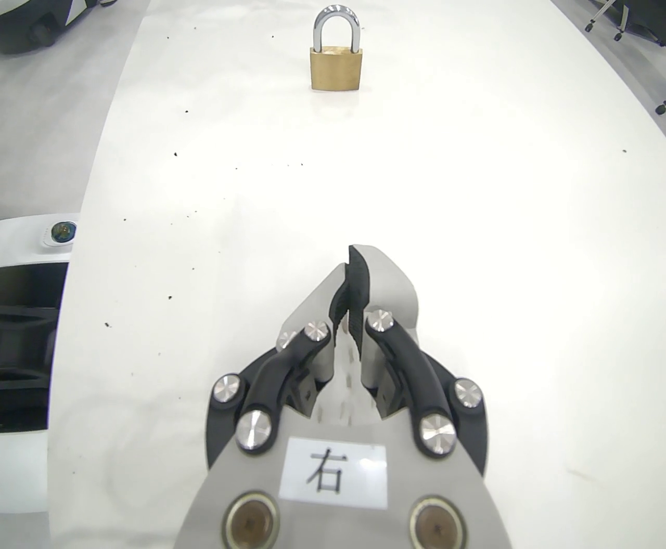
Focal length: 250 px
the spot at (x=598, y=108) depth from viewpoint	10.0 inches.
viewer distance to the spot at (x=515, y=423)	5.4 inches.
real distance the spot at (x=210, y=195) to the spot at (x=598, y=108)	15.8 inches.
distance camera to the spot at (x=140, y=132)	7.9 inches.
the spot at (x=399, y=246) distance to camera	6.9 inches.
